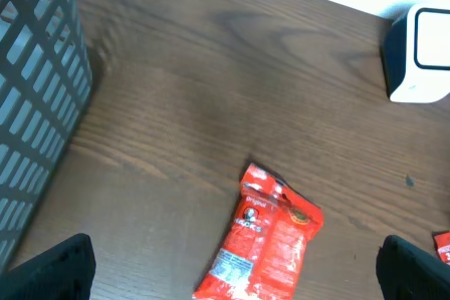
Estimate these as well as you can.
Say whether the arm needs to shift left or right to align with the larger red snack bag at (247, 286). right
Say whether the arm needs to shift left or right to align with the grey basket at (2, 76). left
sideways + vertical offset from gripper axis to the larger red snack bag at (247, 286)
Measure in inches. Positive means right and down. [0.6, 9.2]
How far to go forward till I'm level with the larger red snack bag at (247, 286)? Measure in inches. 7.1
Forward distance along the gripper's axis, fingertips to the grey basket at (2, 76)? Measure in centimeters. 12.6
